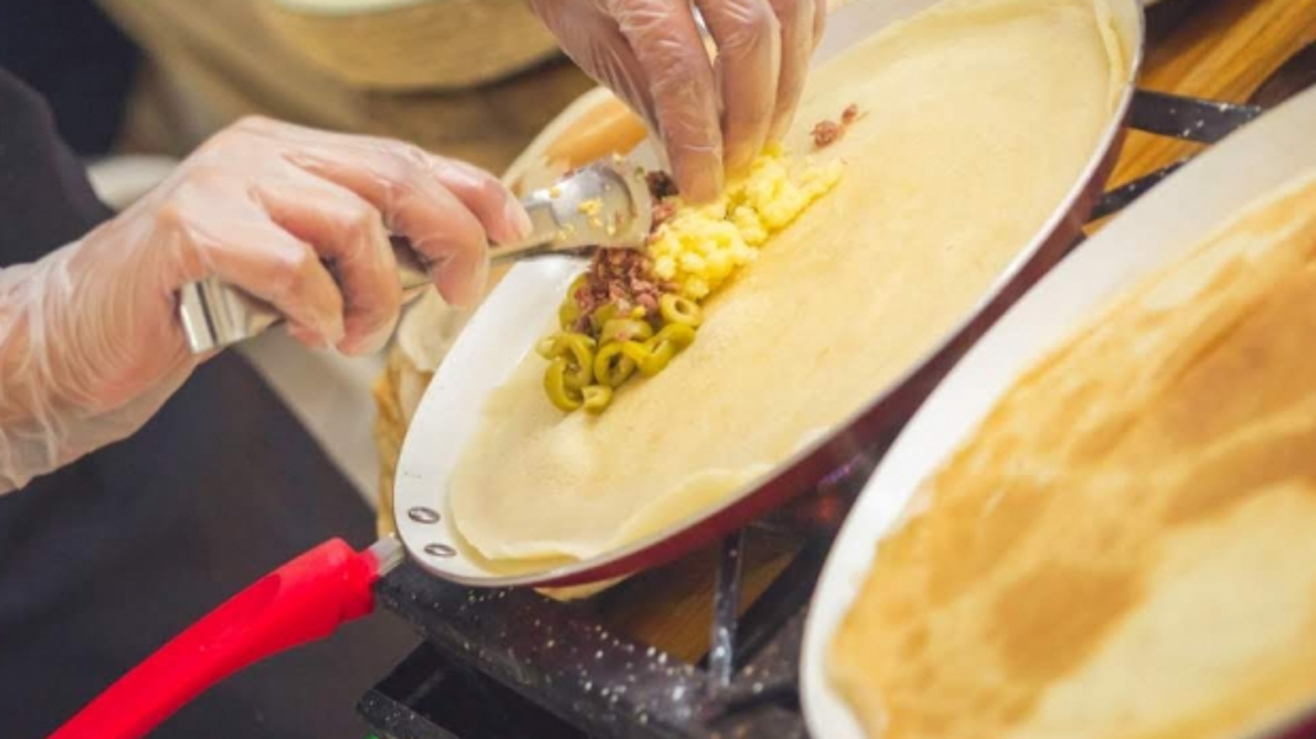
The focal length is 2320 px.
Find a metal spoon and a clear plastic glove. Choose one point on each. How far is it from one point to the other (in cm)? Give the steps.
Metal spoon: pixel (554, 233), depth ≈ 75.4 cm
Clear plastic glove: pixel (194, 226), depth ≈ 68.5 cm
Offset in the image plane ≈ 10.5 cm
Depth offset = 75.4 - 68.5 = 6.9 cm
Total distance = sqrt(offset in the image plane^2 + depth offset^2) = sqrt(10.5^2 + 6.9^2) = 12.6 cm
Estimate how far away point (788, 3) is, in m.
0.753
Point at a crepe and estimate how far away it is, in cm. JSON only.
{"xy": [820, 280], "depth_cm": 72.7}
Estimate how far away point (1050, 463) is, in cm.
58.7
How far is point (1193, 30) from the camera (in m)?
0.814
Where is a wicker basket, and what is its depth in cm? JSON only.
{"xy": [478, 18], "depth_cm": 115.8}
